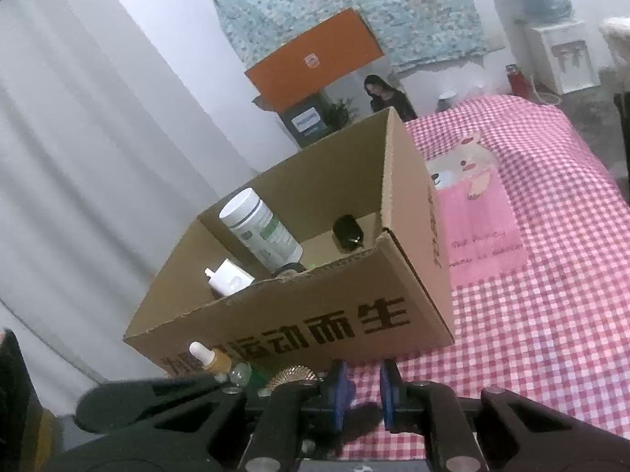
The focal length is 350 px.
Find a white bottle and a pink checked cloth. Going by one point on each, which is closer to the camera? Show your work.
White bottle: pixel (250, 219), depth ≈ 35.3 cm
Pink checked cloth: pixel (591, 329), depth ≈ 18.1 cm
Comparison: 18.1 < 35.3
Closer to the camera: pink checked cloth
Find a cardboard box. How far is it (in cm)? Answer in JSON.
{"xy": [380, 300], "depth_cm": 20.1}
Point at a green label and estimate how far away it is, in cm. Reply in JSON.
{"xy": [273, 224], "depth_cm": 37.4}
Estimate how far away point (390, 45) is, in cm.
132.5
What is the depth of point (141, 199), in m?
1.11
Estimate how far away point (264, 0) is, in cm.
117.4
